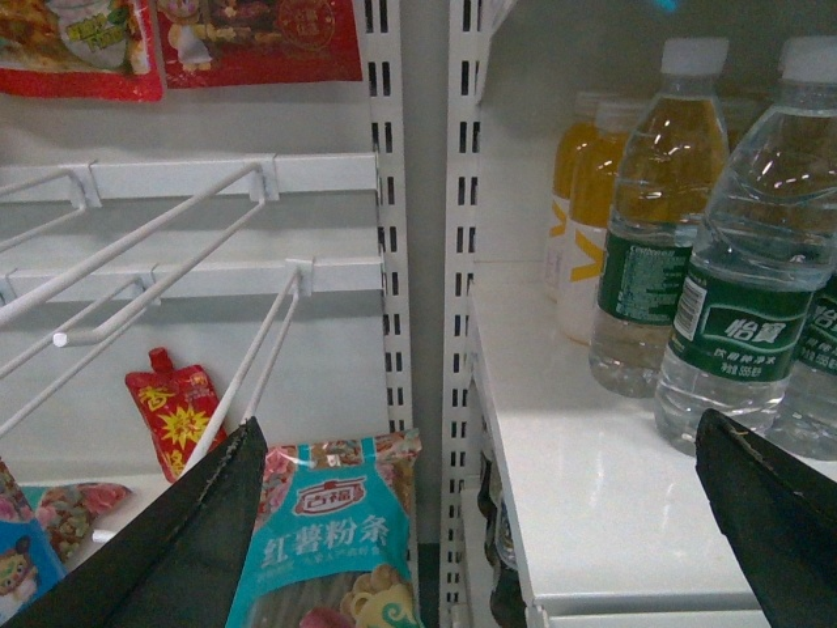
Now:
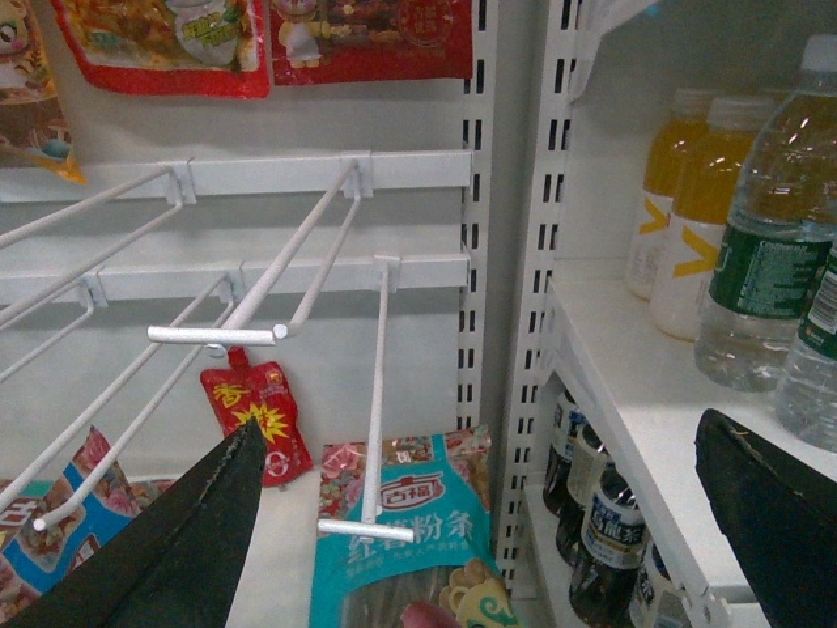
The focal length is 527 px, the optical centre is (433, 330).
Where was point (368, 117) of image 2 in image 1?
[272, 120]
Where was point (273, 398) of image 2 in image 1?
[200, 401]
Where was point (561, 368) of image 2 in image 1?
[476, 372]
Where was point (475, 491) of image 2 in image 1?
[397, 495]
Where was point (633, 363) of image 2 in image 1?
[529, 368]
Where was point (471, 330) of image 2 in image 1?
[397, 333]
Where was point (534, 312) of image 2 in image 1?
[458, 315]
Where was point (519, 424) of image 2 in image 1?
[453, 428]
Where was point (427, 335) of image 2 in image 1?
[351, 338]
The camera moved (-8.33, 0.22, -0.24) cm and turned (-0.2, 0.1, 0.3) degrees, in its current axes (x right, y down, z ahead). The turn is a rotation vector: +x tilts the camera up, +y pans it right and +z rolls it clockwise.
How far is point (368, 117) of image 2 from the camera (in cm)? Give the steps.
Match in image 1: (272, 120)
Lens distortion: small
Corrected for the turn = (272, 120) rotated by (0.2, -0.1, -0.3) degrees = (270, 119)
Disparity in x = 270 - 368 = -98 px
Pixels from centre = 270 - 433 = -163 px
Depth = (focal length · move right - pixels from centre · move ahead) / disparity = (527 · (-8.33) - (-163) · (-0.24)) / (-98) = (-4389.91 - 39.12) / (-98) = -4429.03 / (-98) = 45.2 cm
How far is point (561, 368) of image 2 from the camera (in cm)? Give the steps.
Match in image 1: (476, 372)
Lens distortion: small
Corrected for the turn = (476, 372) rotated by (0.2, -0.1, -0.3) degrees = (475, 370)
Disparity in x = 475 - 561 = -86 px
Pixels from centre = 475 - 433 = 42 px
Depth = (focal length · move right - pixels from centre · move ahead) / disparity = (527 · (-8.33) - 42 · (-0.24)) / (-86) = (-4389.91 - (-10.08)) / (-86) = -4379.83 / (-86) = 50.9 cm
